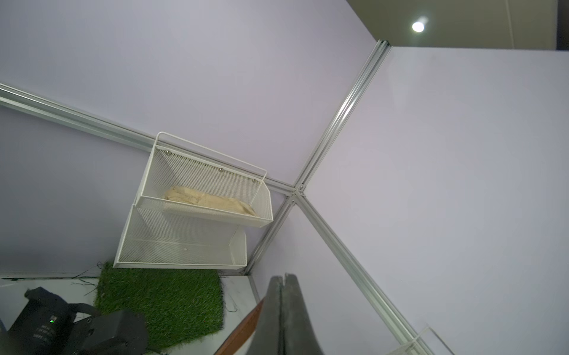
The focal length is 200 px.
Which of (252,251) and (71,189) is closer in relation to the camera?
(71,189)

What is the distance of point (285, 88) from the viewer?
1.894 feet

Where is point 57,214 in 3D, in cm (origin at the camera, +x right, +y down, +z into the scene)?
(-54.4, 9.6, 48.6)

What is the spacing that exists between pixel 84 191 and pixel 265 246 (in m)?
0.597

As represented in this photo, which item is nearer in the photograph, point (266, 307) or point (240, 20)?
point (266, 307)

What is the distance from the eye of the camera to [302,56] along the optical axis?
1.831 feet

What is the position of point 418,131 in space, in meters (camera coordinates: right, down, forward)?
(0.343, -0.098, 0.499)

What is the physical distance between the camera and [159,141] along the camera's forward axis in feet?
1.614

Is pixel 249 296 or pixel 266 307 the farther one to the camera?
pixel 249 296

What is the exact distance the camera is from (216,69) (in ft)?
1.584

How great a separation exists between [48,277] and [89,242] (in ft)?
0.326

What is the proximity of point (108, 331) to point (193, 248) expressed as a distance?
37.3cm

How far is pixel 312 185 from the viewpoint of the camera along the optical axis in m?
0.733

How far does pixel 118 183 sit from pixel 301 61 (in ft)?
1.872

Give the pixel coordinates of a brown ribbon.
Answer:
(243, 332)

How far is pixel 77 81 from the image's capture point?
1.288 ft

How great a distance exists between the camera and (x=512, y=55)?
1.299 feet

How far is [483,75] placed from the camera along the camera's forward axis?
0.425 m
